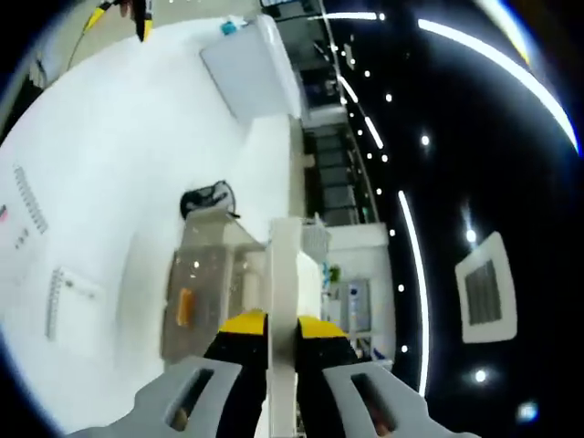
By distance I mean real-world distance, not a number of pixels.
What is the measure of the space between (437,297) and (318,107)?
6.39 meters

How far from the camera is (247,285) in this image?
259mm

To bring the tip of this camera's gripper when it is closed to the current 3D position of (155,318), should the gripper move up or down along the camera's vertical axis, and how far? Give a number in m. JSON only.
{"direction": "down", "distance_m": 0.112}

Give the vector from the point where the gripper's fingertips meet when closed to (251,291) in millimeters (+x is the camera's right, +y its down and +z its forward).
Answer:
(-59, 36, 126)

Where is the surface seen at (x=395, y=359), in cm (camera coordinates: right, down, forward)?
(287.5, 351.1, 356.9)

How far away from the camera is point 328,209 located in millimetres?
5599

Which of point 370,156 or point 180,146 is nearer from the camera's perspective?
point 180,146

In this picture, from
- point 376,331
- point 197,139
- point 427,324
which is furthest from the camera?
point 376,331

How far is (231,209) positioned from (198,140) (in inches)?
8.79

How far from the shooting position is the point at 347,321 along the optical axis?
433.9 cm

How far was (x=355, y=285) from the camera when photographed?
4.79 meters

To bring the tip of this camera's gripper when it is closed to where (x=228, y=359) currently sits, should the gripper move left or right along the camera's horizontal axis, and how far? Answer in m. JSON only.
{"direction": "left", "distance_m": 0.034}

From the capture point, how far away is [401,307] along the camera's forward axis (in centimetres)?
399.2

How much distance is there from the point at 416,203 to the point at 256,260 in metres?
3.88

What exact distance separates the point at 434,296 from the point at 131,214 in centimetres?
379.9

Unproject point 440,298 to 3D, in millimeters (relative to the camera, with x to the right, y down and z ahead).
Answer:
(2569, 1222, 2288)

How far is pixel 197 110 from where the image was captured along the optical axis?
0.43m

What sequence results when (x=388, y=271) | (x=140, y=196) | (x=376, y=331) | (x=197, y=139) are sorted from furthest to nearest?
(x=388, y=271) → (x=376, y=331) → (x=197, y=139) → (x=140, y=196)

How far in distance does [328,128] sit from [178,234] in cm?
664.2

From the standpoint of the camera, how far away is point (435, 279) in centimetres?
249.5

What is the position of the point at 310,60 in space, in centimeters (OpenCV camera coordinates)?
(83.3, -559.6, 474.4)

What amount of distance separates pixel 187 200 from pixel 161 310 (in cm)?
23.7

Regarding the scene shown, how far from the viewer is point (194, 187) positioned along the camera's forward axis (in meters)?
0.43

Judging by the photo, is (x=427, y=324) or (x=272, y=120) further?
(x=427, y=324)

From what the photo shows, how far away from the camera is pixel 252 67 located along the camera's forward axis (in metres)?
0.45

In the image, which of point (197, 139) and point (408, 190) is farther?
point (408, 190)

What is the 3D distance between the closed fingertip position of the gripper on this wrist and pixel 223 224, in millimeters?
119
